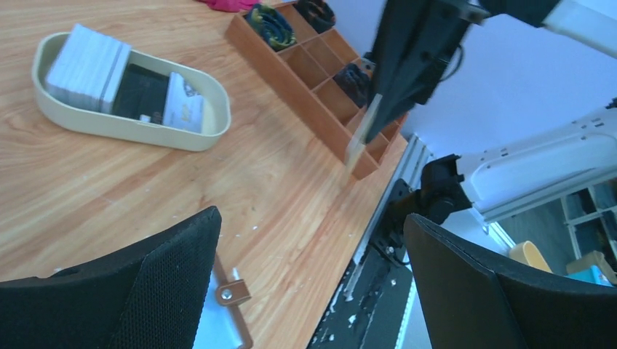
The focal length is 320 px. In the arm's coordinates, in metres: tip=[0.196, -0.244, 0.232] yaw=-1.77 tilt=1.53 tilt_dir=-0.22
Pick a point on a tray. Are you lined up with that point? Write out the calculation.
Tray: at (99, 123)
Going straight down, the gripper lands at: (179, 313)
Gap right in the image ≈ -0.131 m
Gap up in the image ≈ 0.148 m
Image right, in the arm's axes = (cos(yaw), sin(yaw)) = (cos(-1.77), sin(-1.77)) = (-0.198, -0.980)
Image up, in the arm's axes = (-sin(yaw), cos(yaw)) = (0.980, -0.198)
Move = gap right × image right + gap up × image up = -0.131 × (-0.198, -0.980) + 0.148 × (0.980, -0.198) = (0.171, 0.099) m
Target = tip + move = (0.196, -0.244) + (0.171, 0.099) = (0.367, -0.145) m
Distance to move = √(0.171² + 0.099²) = 0.198 m
Lined up (within 0.02 m)? 0.198 ≥ 0.02, so no
